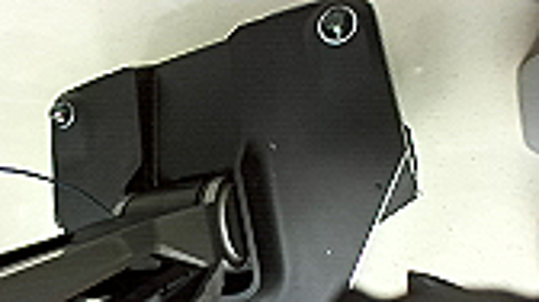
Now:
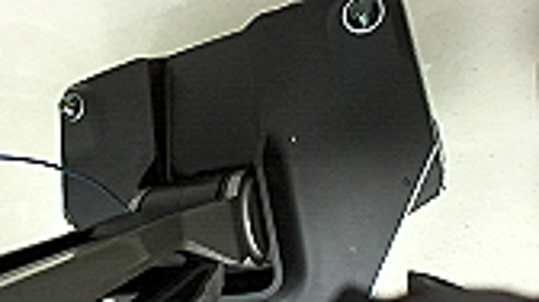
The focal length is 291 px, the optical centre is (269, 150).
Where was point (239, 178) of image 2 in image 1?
[216, 185]
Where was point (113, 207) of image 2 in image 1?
[98, 213]
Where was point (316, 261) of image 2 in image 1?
[293, 265]
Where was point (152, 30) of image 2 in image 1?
[144, 37]
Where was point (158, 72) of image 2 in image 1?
[145, 81]
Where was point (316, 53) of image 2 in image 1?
[293, 62]
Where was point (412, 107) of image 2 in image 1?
[384, 115]
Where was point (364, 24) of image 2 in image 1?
[338, 34]
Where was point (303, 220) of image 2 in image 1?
[280, 224]
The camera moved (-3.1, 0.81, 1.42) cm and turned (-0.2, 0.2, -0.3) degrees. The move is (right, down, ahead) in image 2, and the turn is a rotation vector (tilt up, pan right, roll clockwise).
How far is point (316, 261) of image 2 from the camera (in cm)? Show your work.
In image 1: (293, 265)
Lens distortion: small
Without the rotation = (293, 265) rotated by (0.2, -0.2, 0.3) degrees = (291, 264)
Parallax in x = 291 - 316 = -25 px
Pixels from centre = 291 - 269 = 22 px
Depth = (focal length * move right - pixels from centre * move ahead) / parallax = (291 * (-3.1) - 22 * 1.42) / (-25) = (-902.1 - 31.24) / (-25) = -933.34 / (-25) = 37.3 cm
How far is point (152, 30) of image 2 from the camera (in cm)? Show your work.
In image 1: (144, 37)
Lens distortion: small
Without the rotation = (144, 37) rotated by (0.2, -0.2, 0.3) degrees = (143, 35)
Parallax in x = 143 - 152 = -9 px, too small to triangulate
Depth ≈ 81.0 cm
